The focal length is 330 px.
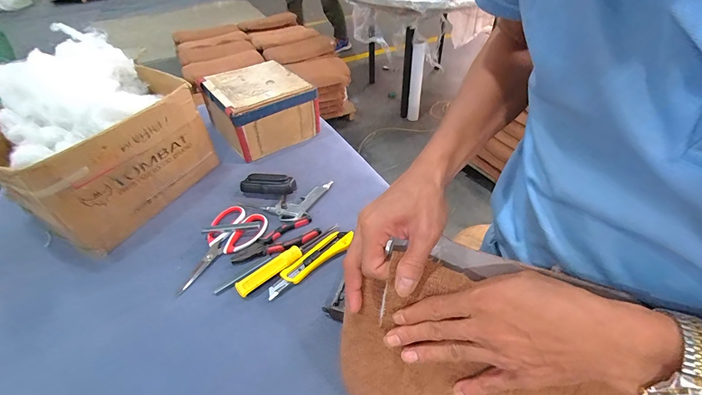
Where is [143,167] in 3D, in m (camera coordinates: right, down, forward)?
(-0.370, -0.053, 0.581)

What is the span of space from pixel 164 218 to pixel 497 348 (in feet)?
2.02

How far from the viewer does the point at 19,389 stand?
1.414 ft

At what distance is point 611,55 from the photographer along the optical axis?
18.3cm

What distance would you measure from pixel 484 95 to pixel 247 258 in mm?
436

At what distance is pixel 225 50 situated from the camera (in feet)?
7.22

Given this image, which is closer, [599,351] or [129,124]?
[599,351]

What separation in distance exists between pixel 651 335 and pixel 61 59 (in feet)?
2.74

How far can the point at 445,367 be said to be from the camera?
311 millimetres

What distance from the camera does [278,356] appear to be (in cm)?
45.0

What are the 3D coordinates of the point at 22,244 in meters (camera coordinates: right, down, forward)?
(-0.619, 0.089, 0.613)

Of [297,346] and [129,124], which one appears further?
[129,124]

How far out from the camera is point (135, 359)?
438mm

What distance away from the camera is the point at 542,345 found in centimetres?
23.3

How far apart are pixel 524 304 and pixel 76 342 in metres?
0.57

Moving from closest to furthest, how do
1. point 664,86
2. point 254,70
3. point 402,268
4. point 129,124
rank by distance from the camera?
point 664,86, point 402,268, point 129,124, point 254,70

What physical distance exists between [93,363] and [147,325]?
0.07 m

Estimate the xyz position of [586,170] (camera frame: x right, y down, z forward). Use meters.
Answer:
(0.176, -0.020, 0.244)

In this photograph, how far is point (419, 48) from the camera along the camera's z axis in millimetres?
1969

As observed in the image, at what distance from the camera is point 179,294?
0.51m

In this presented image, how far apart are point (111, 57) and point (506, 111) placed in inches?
27.71

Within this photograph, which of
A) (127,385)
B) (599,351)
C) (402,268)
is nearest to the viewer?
(599,351)

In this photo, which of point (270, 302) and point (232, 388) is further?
point (270, 302)
